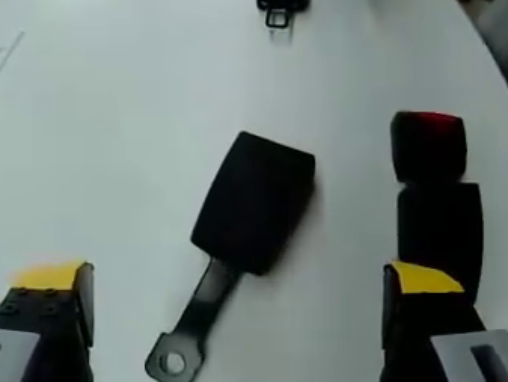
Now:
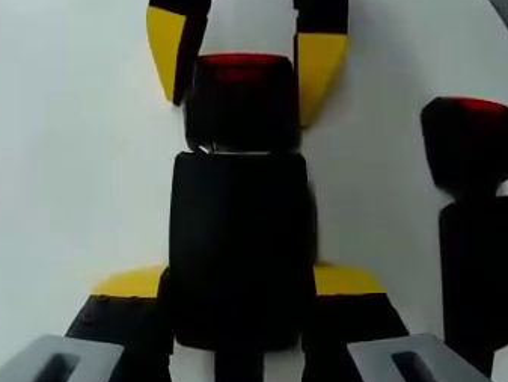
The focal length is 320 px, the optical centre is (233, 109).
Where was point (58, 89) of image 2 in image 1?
[123, 99]
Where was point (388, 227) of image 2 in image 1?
[359, 208]
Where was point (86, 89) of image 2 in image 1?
[146, 100]
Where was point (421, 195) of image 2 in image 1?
[390, 187]
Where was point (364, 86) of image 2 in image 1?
[352, 105]
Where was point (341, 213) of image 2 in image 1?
[323, 194]
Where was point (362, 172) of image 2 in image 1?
[342, 167]
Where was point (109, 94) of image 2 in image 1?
[163, 104]
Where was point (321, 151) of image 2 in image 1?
[313, 150]
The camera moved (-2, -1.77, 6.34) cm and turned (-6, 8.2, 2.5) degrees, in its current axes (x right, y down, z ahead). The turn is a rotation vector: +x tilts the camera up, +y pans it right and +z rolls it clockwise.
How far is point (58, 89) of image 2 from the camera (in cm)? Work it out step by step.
Match in image 1: (123, 99)
Lens distortion: too large to triangulate
Depth ≈ 17.9 cm
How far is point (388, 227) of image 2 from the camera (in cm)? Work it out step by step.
Match in image 1: (359, 208)
Lens distortion: too large to triangulate
Depth ≈ 13.2 cm
